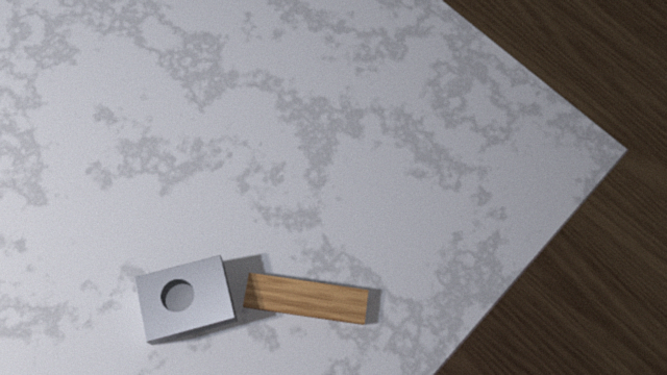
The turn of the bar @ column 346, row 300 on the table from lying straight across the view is 8°.
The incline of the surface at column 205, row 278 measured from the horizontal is 0°.
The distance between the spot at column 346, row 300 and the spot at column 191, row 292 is 0.131 m.
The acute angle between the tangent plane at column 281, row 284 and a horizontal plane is 0°.
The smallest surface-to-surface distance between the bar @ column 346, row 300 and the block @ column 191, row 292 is 0.007 m.
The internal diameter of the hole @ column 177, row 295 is 0.027 m.
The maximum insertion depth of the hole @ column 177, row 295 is 0.021 m.
